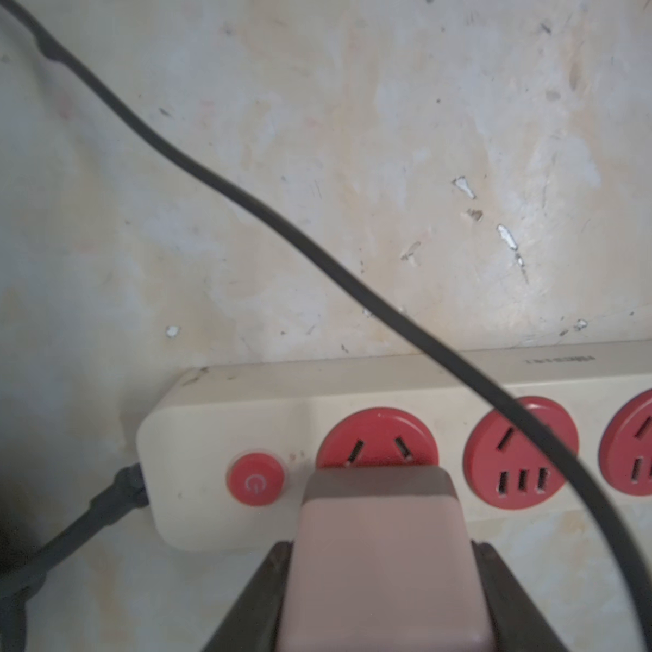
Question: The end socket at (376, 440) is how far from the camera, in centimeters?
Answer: 10.0 cm

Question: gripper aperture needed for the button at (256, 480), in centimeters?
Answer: 1.5 cm

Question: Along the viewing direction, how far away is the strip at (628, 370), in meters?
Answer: 0.112 m

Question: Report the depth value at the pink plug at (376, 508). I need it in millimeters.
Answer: 85 mm

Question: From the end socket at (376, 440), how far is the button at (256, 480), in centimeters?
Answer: 3.4 cm

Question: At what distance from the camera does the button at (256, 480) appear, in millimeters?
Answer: 100 mm

